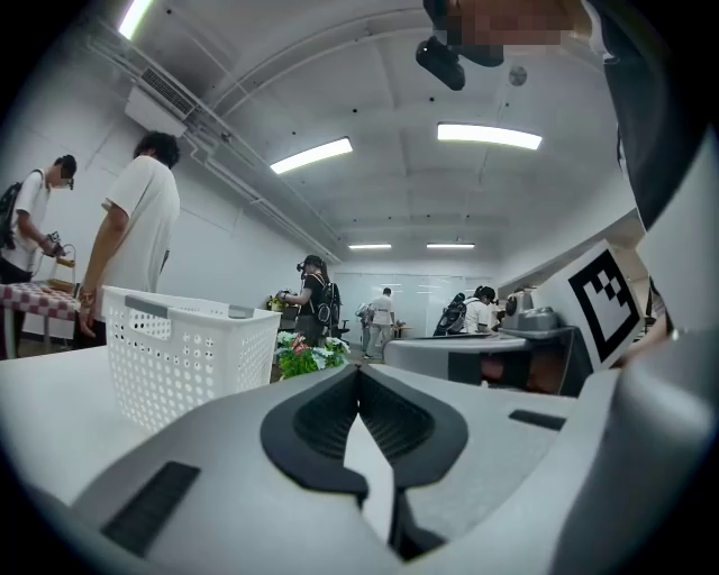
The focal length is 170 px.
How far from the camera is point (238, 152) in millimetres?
1878

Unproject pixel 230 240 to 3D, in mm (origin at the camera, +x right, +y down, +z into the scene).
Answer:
(-2260, -764, 2558)

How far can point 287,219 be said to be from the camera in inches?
123.45

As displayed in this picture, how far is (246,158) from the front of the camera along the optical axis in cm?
204.7

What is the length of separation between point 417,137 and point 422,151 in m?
0.286

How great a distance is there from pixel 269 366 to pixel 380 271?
4968 mm

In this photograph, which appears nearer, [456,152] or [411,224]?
[456,152]

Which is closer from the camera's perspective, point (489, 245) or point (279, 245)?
point (279, 245)

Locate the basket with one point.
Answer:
(181,353)

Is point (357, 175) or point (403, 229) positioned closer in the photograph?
point (357, 175)

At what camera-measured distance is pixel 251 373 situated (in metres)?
0.232

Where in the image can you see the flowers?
[306,353]

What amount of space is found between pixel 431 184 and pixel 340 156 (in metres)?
1.850

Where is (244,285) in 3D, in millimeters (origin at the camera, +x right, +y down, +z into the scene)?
(-2182, 39, 2903)

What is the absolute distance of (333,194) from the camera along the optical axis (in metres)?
3.615

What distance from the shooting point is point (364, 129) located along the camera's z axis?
199.2 centimetres

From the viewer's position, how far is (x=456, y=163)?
7.659ft

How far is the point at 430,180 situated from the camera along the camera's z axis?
112.57 inches

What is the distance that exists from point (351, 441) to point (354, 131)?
3.135 meters
